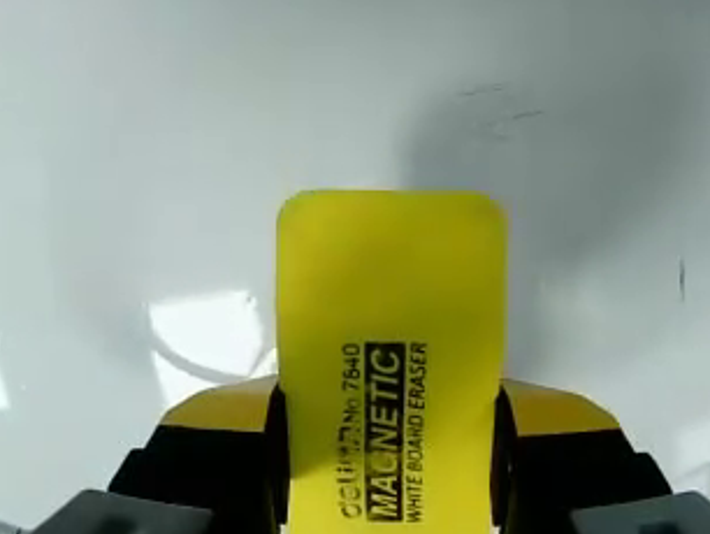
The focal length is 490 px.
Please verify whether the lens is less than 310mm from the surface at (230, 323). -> Yes
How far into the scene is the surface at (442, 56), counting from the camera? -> 168mm
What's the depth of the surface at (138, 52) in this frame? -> 178mm
